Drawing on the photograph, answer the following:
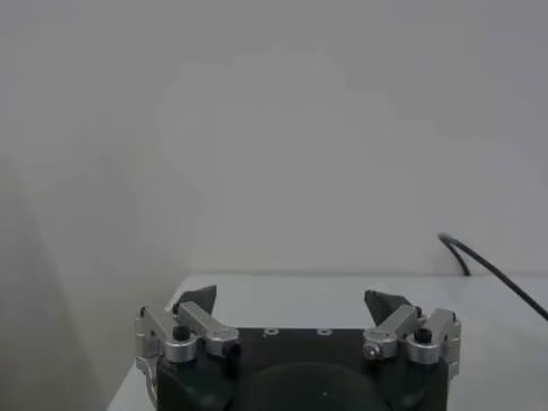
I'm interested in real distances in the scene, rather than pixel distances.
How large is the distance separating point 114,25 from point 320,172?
337 millimetres

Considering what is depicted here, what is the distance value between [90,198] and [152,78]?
20.2 centimetres

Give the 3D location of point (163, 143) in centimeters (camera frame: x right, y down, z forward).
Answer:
(-15.7, -8.8, 52.1)

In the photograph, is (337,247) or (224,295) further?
(337,247)

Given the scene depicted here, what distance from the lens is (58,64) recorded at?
493 millimetres

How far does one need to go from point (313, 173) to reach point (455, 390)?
0.31 meters

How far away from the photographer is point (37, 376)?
64.2 centimetres

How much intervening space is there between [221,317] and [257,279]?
10.3cm

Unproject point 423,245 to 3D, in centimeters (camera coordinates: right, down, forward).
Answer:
(22.5, 6.0, 55.3)

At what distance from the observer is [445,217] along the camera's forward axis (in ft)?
1.76

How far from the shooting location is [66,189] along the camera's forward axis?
546mm

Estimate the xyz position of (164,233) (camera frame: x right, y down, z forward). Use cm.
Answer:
(-16.7, 4.4, 56.0)

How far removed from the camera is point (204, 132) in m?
0.51

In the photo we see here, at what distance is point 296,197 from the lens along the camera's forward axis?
0.54 m

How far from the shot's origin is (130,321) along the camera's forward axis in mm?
604

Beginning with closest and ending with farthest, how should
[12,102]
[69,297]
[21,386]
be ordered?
[12,102]
[69,297]
[21,386]

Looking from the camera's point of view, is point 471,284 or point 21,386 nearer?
point 471,284

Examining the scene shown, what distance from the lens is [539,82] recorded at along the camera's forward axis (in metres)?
0.47

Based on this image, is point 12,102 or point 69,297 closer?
point 12,102

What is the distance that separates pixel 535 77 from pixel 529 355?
0.34 m

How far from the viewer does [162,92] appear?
49.8 cm

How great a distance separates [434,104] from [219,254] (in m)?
0.37

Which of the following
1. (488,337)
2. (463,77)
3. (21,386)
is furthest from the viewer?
(21,386)
